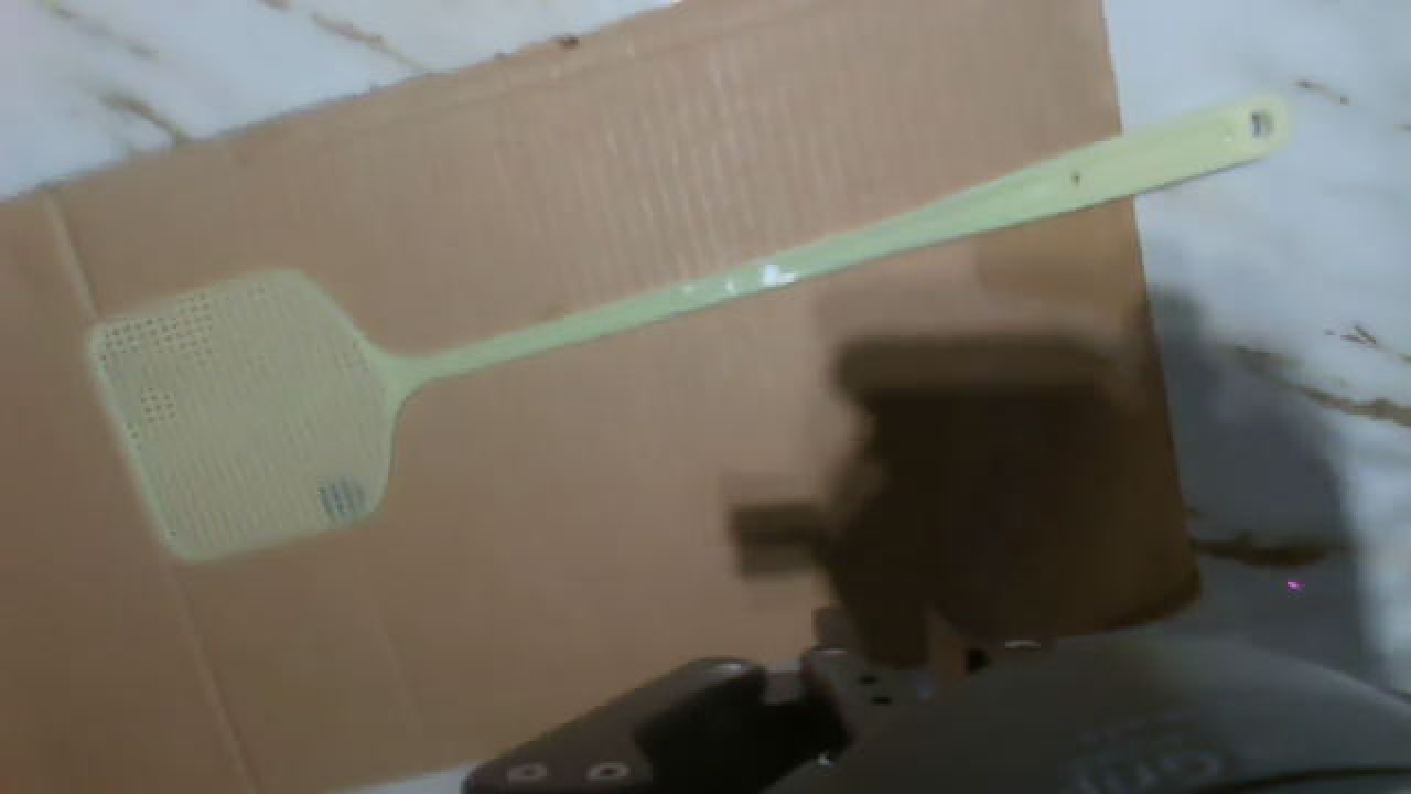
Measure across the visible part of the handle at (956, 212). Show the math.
Actual size ≈ 37.1 cm
Endpoints: (402, 371), (1288, 117)
Apparent size = √((1288 - 402)² + (371 - 117)²) = 922 px
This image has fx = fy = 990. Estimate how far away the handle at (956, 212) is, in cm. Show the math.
Depth = focal length × actual size / apparent size = 990 × 37.1 / 922 = 39.8 cm
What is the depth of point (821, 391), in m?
0.42
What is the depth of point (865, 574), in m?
0.44
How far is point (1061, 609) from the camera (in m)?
0.44
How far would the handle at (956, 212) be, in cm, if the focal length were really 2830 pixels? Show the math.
Depth = focal length × actual size / apparent size = 2830 × 37.1 / 922 = 113.9 cm
